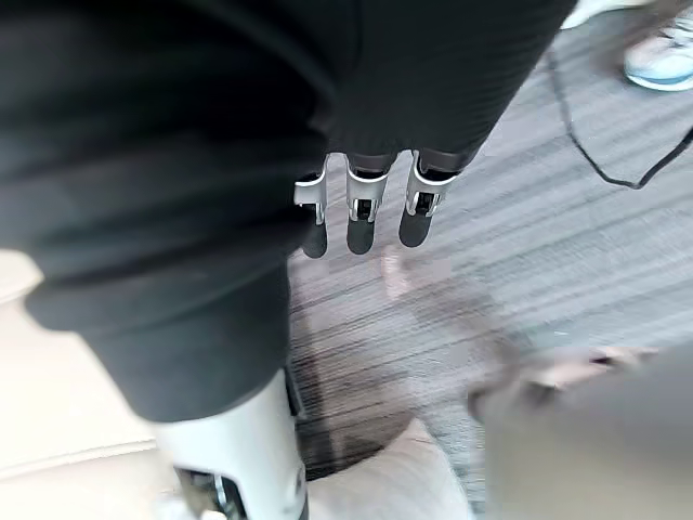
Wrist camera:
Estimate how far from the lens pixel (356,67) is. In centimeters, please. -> 6.1 centimeters
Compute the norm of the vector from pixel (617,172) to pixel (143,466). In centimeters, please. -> 75.2 centimeters
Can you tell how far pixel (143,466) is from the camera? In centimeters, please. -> 31.8 centimeters
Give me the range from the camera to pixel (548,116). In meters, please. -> 0.582 meters
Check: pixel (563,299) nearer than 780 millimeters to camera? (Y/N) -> Y
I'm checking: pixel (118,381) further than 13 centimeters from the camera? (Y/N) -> N
